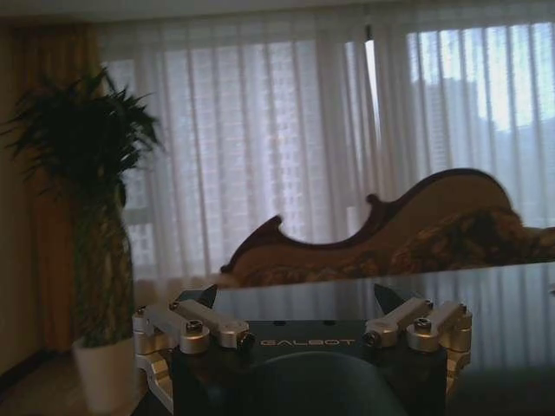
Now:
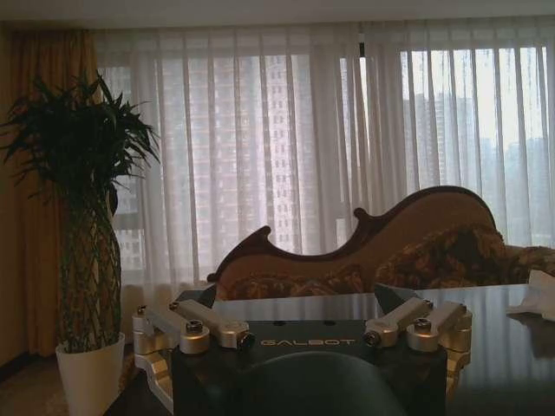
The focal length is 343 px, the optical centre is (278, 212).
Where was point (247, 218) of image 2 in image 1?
[256, 211]
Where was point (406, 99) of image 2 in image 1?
[414, 82]
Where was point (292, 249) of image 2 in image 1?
[304, 238]
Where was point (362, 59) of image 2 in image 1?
[368, 42]
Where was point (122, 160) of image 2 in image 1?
[129, 154]
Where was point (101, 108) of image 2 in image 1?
[106, 101]
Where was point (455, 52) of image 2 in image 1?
[465, 31]
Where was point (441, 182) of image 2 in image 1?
[454, 165]
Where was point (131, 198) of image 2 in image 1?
[140, 192]
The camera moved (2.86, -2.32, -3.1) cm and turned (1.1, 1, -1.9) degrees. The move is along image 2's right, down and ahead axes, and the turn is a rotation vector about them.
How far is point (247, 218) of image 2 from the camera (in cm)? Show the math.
Match in image 1: (256, 211)
Lens distortion: small
With the camera's turn undone = (256, 211) rotated by (-1.1, -1, 1.9) degrees = (250, 217)
Disparity in x = 250 − 247 = 3 px, too small to triangulate
Estimated depth ≈ 253.3 cm
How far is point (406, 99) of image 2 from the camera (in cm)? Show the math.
Match in image 1: (414, 82)
Lens distortion: small
With the camera's turn undone = (414, 82) rotated by (-1.1, -1, 1.9) degrees = (410, 95)
Disparity in x = 410 − 406 = 4 px, too small to triangulate
Estimated depth ≈ 260.0 cm
